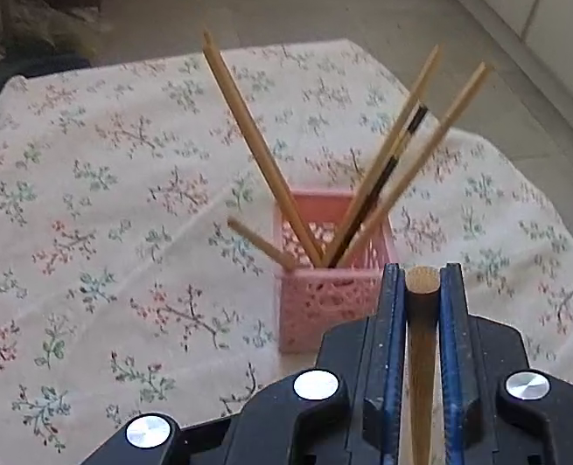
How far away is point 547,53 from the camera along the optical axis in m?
1.03

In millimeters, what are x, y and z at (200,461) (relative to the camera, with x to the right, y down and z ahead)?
(-15, 35, 76)

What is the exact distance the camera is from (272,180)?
1.136 feet

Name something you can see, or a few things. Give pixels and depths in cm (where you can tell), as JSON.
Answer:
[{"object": "flowered tablecloth", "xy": [77, 243], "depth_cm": 44.0}, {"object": "wooden chopstick", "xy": [420, 392]}, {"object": "pink lattice holder", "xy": [331, 304], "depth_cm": 35.0}]

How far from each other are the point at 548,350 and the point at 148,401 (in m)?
0.32

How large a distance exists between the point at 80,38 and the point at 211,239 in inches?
25.61

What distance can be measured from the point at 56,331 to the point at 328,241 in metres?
0.22

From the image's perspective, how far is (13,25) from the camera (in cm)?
82.1

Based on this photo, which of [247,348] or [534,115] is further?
[534,115]

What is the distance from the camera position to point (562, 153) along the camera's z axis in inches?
38.93

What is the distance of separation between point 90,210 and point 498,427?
17.35 inches

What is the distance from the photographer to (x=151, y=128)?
527 mm

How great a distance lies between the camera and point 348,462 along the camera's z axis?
0.07 meters

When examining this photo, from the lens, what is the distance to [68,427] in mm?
341

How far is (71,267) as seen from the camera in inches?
16.68

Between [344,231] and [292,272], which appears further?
[344,231]

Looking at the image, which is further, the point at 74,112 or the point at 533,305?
the point at 74,112

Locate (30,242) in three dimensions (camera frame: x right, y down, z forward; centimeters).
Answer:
(-22.5, 1.6, 43.3)
